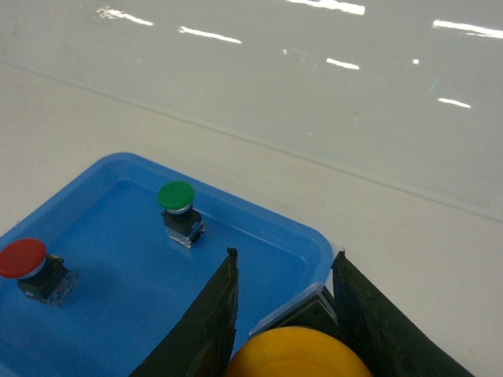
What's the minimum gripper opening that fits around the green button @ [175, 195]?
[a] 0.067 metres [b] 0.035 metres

[b] 0.035 metres

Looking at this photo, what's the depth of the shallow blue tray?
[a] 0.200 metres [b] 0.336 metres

[b] 0.336 metres

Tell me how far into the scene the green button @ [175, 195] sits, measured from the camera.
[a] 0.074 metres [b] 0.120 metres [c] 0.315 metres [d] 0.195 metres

[c] 0.315 metres

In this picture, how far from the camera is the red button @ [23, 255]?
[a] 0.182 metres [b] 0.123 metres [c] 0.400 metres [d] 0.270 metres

[d] 0.270 metres

